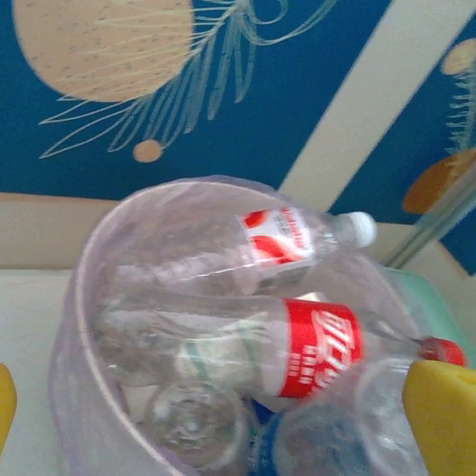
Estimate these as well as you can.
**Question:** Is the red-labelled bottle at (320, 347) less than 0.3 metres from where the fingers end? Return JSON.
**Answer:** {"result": true}

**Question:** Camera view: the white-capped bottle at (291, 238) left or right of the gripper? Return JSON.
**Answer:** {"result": "right"}

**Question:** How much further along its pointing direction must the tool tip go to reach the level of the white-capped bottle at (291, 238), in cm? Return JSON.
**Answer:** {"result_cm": 19.6}

